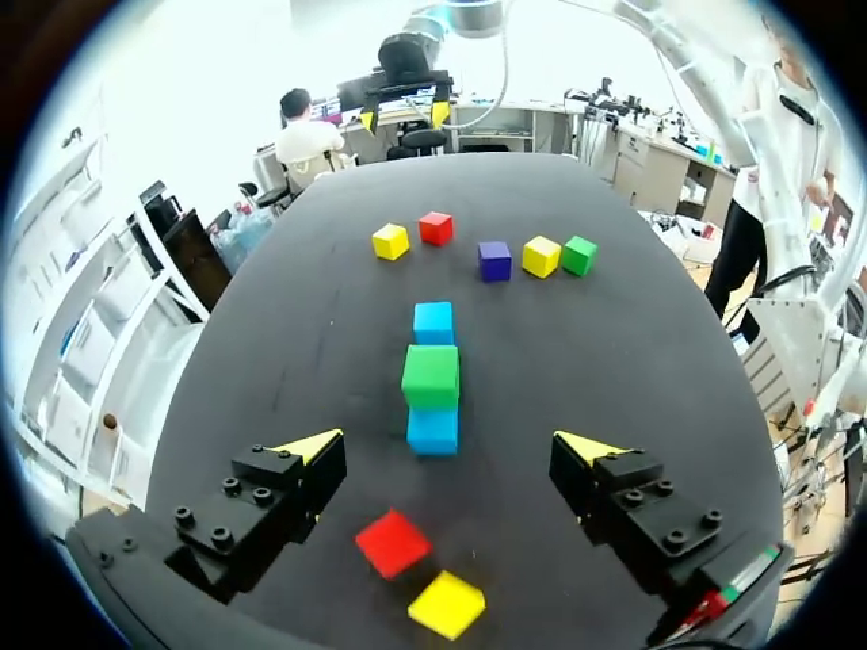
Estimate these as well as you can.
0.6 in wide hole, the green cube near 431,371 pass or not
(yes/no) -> No
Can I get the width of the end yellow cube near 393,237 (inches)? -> 1.8 in
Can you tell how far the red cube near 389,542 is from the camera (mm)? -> 127 mm
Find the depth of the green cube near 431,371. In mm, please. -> 164 mm
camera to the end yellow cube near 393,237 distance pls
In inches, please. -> 12.4 in
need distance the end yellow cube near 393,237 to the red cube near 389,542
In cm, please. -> 29.7 cm
